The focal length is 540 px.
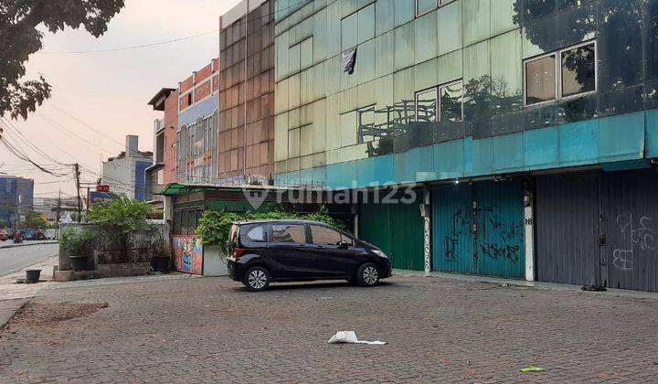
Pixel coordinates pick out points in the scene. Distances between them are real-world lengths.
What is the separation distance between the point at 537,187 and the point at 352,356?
10.5m

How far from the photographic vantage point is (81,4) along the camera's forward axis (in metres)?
6.54

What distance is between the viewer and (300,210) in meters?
21.7

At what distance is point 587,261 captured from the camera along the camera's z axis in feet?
45.8

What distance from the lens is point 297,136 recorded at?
25.9m

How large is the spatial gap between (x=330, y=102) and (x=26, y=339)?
55.5 feet

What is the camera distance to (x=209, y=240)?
19141 mm

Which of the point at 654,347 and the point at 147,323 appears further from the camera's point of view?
the point at 147,323

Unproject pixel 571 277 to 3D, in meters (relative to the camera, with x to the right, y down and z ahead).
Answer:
(6.44, 2.27, 14.34)

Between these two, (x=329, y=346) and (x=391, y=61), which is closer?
(x=329, y=346)

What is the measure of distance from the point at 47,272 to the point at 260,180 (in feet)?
34.6

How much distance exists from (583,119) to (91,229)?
57.8 ft

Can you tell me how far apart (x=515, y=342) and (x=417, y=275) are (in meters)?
10.9

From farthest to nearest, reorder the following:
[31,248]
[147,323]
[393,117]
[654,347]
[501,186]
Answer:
[31,248], [393,117], [501,186], [147,323], [654,347]

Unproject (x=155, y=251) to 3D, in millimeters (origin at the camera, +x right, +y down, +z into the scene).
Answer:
(-7133, 2466, 22250)

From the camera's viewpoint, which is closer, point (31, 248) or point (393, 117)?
point (393, 117)

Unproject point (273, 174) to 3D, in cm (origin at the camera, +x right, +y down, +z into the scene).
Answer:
(-287, -92, 2802)

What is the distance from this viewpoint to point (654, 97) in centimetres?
1152

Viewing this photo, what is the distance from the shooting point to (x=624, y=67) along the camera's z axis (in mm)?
12102

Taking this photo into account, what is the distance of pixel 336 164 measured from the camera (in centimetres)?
2255

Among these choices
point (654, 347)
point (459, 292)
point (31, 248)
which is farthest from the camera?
point (31, 248)

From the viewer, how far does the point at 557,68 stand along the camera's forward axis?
1383cm

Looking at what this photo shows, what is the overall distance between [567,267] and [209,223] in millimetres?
11634
